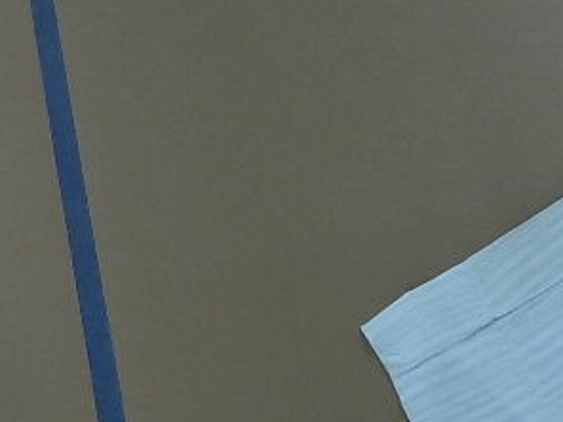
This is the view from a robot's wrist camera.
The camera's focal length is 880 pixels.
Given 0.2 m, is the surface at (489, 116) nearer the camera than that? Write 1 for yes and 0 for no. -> 0
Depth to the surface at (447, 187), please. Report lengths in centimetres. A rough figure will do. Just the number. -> 36
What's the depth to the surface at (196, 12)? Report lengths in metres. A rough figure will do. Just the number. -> 0.40
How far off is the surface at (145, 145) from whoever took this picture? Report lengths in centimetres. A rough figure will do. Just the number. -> 38
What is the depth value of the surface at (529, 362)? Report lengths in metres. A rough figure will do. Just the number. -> 0.33
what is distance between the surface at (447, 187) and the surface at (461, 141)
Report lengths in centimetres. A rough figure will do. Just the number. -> 2
